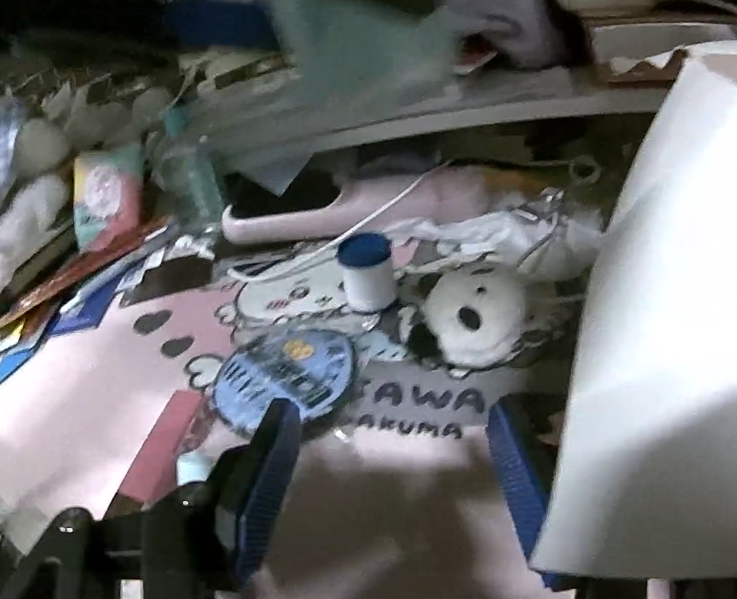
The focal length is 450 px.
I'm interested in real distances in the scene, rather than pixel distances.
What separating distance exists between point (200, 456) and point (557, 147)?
34.6cm

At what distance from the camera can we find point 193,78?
449 mm

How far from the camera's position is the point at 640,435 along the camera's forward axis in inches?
2.22

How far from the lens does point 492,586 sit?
0.12 meters

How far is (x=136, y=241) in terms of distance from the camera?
0.35 m

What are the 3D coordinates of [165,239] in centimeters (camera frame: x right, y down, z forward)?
(-18.1, -5.3, 36.3)

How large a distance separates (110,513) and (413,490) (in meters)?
0.12

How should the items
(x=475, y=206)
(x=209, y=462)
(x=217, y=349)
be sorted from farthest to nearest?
(x=475, y=206)
(x=217, y=349)
(x=209, y=462)

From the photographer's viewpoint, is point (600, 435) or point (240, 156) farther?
point (240, 156)

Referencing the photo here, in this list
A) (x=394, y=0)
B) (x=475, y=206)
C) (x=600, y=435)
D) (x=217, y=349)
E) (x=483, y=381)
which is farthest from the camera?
(x=475, y=206)

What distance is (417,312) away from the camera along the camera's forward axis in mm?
241

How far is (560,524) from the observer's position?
64 millimetres

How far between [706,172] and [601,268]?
0.153 ft

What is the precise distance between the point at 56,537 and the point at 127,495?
0.324 ft

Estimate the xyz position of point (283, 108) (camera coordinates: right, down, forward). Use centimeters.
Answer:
(-7.3, -15.8, 34.2)

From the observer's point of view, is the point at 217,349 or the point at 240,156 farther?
the point at 240,156

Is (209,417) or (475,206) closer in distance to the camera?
(209,417)

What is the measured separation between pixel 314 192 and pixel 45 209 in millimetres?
258

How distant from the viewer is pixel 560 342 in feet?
0.66

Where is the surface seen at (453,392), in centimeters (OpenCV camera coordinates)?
(3.7, 4.1, 19.1)

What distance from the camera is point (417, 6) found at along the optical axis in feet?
0.31

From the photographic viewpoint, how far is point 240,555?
0.221 ft

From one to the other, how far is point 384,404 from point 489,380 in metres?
0.05
